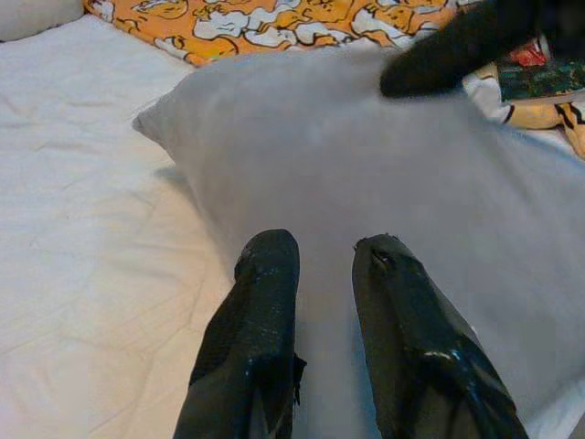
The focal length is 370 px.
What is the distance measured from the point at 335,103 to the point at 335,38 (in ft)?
1.776

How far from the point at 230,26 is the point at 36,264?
0.636m

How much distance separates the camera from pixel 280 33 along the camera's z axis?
74.9 cm

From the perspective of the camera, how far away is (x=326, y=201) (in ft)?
0.659

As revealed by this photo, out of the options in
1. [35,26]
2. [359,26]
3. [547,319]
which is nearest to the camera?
[547,319]

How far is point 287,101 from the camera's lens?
255mm

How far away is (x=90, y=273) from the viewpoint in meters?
0.364

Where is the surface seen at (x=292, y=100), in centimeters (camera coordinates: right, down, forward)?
(-0.1, -8.3, 25.5)

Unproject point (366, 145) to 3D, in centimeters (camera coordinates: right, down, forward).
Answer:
(4.2, -4.4, 21.7)

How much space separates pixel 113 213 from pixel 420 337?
0.427 m

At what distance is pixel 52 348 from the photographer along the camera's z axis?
309 millimetres

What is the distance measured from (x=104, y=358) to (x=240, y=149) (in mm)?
204

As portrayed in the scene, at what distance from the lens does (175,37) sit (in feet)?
2.536

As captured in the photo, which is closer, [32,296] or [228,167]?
[228,167]

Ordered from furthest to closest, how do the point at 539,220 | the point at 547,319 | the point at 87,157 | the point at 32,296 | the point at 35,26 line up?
the point at 35,26 → the point at 87,157 → the point at 32,296 → the point at 539,220 → the point at 547,319

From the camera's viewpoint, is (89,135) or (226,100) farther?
(89,135)

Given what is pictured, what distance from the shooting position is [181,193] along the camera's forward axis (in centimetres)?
44.0

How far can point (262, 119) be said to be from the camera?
252 millimetres

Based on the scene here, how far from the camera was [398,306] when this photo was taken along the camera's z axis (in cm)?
6.8

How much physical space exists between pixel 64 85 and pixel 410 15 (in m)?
0.691

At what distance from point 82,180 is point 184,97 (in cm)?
23.8

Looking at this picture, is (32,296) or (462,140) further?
(32,296)

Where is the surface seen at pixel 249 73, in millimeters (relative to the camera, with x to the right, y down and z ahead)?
(-36, -115, 290)
